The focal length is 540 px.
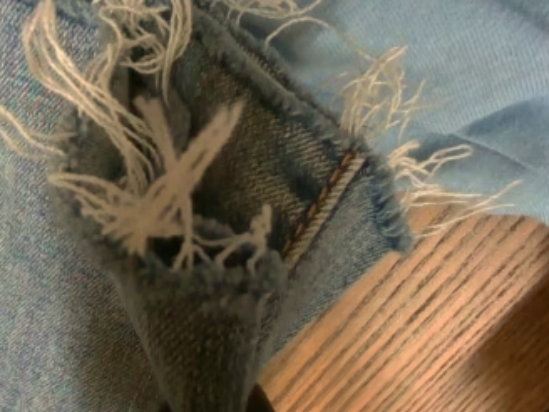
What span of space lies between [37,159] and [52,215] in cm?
1.5

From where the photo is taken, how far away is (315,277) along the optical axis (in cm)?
14.5

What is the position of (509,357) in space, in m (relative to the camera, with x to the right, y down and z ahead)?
(0.069, 0.045, 0.167)

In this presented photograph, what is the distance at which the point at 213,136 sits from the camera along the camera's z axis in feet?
0.424

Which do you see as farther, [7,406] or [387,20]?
[7,406]

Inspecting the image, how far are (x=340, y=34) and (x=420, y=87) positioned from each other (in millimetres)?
22

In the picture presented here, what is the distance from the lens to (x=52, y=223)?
14.1 centimetres

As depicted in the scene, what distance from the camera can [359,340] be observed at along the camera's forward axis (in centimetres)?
16.3

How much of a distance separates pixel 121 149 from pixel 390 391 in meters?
0.109

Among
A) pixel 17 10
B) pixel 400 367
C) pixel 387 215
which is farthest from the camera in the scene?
pixel 400 367

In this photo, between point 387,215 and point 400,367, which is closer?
point 387,215

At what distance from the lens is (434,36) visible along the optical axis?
4.72 inches

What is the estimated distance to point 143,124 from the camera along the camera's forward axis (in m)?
0.127

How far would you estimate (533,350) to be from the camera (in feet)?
0.548

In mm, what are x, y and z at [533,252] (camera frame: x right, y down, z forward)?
(70, 13, 156)

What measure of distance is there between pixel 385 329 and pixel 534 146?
6.4cm

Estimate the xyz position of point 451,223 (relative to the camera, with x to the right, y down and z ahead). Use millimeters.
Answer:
(47, 5, 151)

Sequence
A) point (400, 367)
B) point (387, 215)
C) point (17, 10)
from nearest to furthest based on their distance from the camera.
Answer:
1. point (17, 10)
2. point (387, 215)
3. point (400, 367)

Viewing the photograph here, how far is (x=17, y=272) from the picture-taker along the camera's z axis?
0.145 metres

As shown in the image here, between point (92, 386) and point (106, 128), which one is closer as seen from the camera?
point (106, 128)

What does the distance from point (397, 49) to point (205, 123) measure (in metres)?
0.046

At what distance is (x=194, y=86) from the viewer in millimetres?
128

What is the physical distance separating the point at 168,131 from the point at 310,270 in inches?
2.00
